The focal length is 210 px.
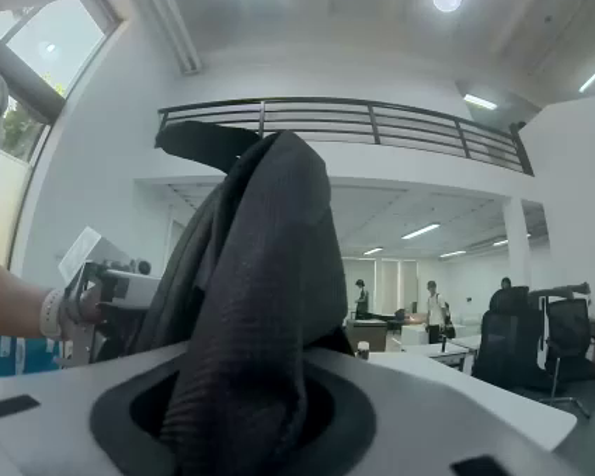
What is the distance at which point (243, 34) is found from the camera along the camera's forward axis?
2656 mm

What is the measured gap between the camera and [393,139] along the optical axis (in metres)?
2.685

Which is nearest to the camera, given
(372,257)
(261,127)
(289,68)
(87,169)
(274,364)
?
(274,364)

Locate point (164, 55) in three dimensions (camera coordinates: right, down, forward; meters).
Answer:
(-1.933, -2.968, 2.246)

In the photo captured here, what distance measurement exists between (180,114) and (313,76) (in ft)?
7.134

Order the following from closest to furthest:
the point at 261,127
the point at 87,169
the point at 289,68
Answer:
1. the point at 87,169
2. the point at 261,127
3. the point at 289,68

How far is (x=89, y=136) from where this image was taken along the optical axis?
1300 millimetres

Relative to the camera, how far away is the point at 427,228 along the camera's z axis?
3.819m

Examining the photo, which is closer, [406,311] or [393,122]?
[393,122]

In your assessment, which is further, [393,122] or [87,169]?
[393,122]

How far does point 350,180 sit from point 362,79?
204.4 cm

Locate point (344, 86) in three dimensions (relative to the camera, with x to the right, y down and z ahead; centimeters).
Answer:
(83.7, -230.9, 291.3)

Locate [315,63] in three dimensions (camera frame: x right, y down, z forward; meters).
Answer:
(0.439, -2.832, 2.941)

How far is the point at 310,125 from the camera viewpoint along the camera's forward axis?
2609 mm

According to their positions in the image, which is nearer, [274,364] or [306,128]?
[274,364]

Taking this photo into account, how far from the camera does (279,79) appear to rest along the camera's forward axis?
283.8cm

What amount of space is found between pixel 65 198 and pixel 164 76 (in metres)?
2.582

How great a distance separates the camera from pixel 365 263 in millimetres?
6732

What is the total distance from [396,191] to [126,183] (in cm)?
369.5

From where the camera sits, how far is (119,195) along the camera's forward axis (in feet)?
6.118

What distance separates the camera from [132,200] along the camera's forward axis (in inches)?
82.72

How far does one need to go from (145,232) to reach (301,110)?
2.742 meters

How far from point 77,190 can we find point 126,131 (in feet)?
3.404
